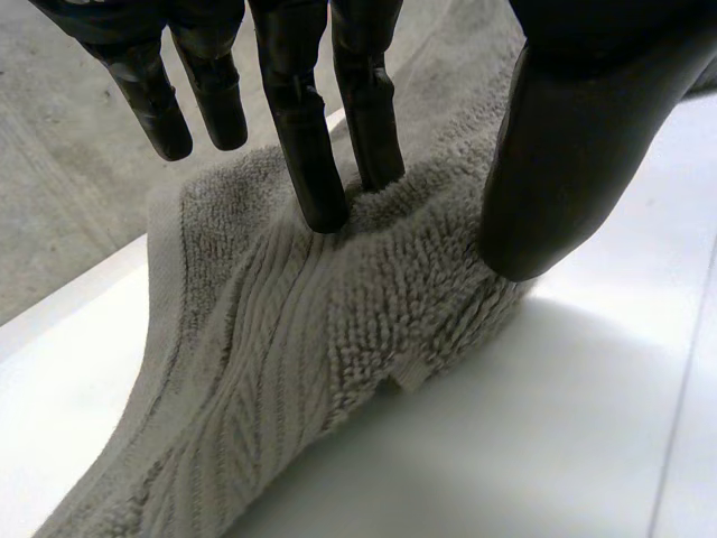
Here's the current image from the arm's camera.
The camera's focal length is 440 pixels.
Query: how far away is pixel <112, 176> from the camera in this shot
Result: 50.7 cm
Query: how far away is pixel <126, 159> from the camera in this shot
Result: 51.7 cm
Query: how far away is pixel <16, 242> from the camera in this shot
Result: 44.6 cm
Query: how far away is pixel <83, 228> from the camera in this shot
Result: 48.7 cm
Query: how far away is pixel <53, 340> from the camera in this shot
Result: 33.5 cm
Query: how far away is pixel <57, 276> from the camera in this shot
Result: 47.1 cm
